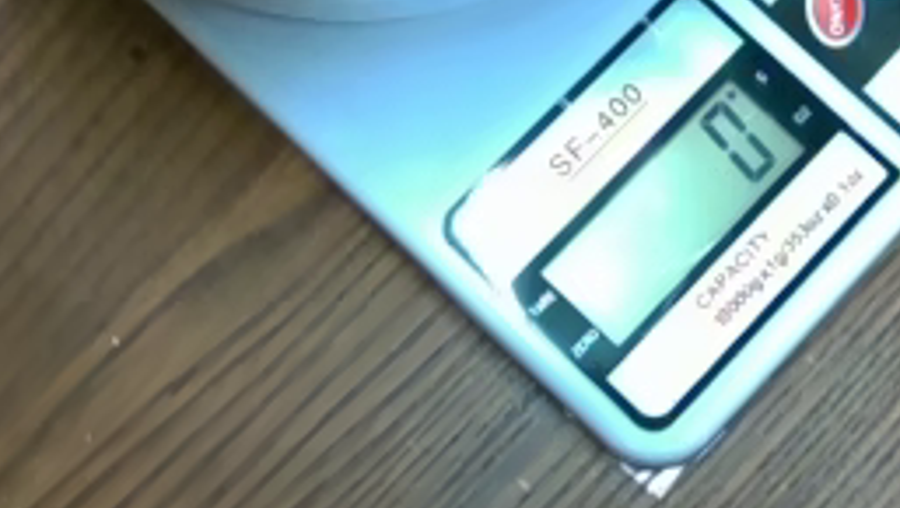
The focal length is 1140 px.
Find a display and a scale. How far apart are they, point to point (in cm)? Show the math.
Display: pixel (730, 152), depth ≈ 21.2 cm
Scale: pixel (646, 106), depth ≈ 21.3 cm
Gap across the image ≈ 1.8 cm
Depth gap = 21.3 − 21.2 = 0.1 cm
Distance = √(gap across the image² + depth gap²) = √(1.8² + 0.1²) = 1.8 cm
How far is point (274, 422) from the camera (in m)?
0.221
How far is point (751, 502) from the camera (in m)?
0.213
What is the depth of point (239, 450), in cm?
22.0
